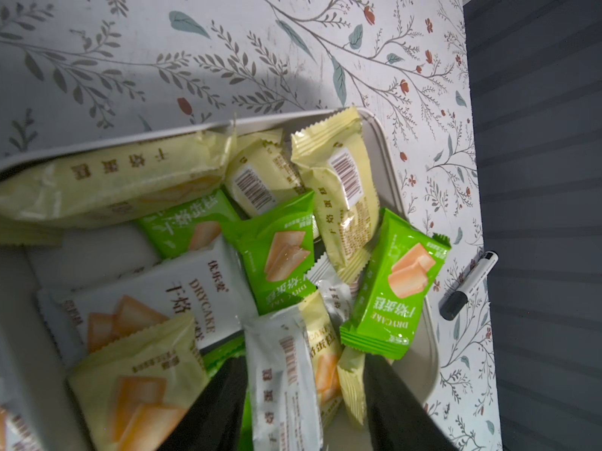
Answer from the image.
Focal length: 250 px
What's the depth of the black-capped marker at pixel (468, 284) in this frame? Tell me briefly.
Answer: The black-capped marker at pixel (468, 284) sits 309 millimetres from the camera.
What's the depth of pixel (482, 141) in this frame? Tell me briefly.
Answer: Pixel (482, 141) sits 420 millimetres from the camera.
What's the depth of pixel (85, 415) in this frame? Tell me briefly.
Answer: Pixel (85, 415) sits 94 millimetres from the camera.
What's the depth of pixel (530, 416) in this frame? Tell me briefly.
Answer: Pixel (530, 416) sits 384 millimetres from the camera.
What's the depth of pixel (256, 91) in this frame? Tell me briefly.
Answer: Pixel (256, 91) sits 177 millimetres from the camera.
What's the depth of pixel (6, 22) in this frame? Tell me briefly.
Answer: Pixel (6, 22) sits 111 millimetres from the camera.
